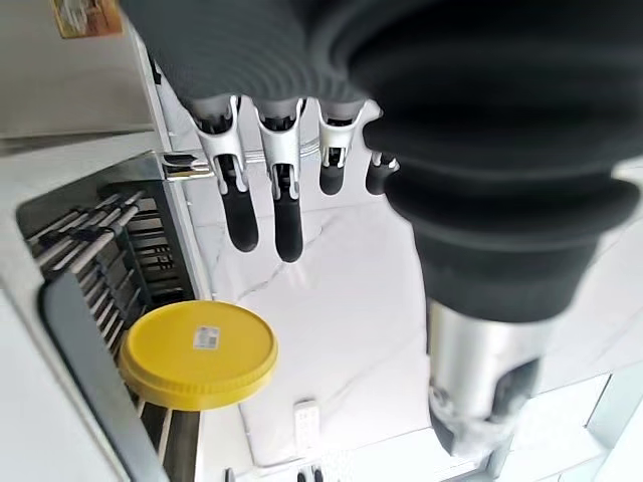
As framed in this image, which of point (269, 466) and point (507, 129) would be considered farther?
point (269, 466)

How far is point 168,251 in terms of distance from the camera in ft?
1.631

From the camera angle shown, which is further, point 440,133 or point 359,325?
point 359,325

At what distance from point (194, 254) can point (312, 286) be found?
28.8 cm

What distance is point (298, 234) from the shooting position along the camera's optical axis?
0.154m

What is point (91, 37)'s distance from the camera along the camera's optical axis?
1.323 feet

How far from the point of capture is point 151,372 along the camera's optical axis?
0.334 meters

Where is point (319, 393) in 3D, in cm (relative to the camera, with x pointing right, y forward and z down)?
(-2.0, 93.7, 40.0)

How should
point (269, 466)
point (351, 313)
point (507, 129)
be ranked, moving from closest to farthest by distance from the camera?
1. point (507, 129)
2. point (351, 313)
3. point (269, 466)

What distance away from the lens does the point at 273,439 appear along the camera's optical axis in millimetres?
972

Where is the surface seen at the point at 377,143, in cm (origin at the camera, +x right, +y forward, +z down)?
(1.0, 6.3, -2.3)

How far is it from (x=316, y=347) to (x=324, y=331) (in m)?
0.054

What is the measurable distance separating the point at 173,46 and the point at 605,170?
0.273 feet

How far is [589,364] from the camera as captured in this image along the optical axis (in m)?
1.224

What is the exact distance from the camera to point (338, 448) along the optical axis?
1.072m

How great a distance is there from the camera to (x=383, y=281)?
81.7 cm

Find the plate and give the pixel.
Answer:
[199, 353]

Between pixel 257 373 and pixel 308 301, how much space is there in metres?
0.436
